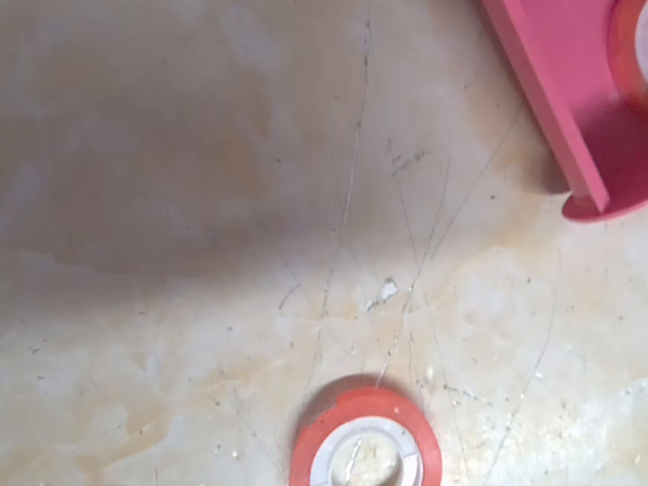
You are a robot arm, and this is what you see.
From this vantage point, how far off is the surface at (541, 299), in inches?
I'd estimate 7.4 inches.
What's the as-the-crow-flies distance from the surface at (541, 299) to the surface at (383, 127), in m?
I get 0.086 meters.
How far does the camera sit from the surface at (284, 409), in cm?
18.8 centimeters.
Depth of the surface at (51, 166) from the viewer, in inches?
The camera is 7.2 inches from the surface at (51, 166).
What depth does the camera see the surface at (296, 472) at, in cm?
18.2 centimeters.
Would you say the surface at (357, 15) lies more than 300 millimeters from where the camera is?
No.
